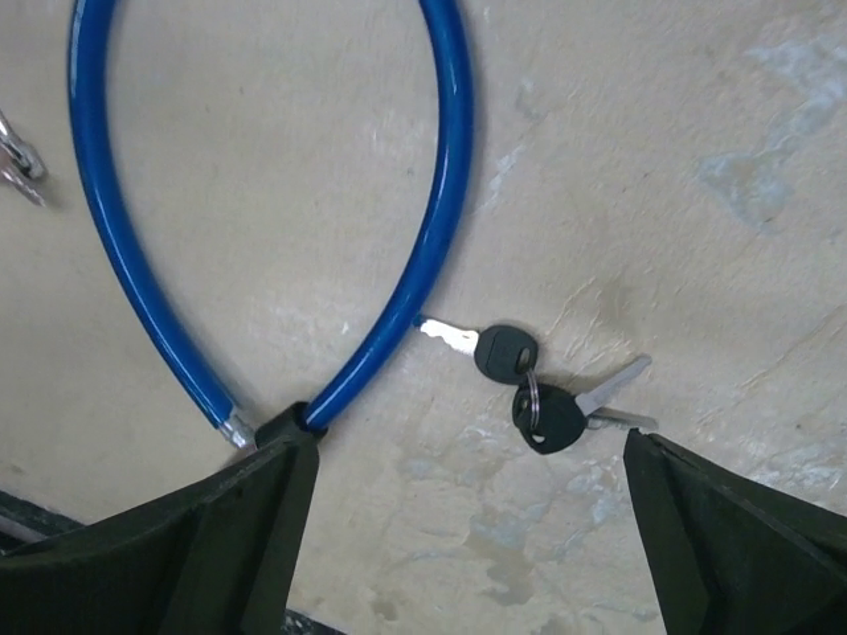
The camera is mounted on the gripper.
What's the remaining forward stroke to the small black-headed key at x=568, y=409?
Roughly 0.052 m
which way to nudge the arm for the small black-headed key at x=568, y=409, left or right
Right
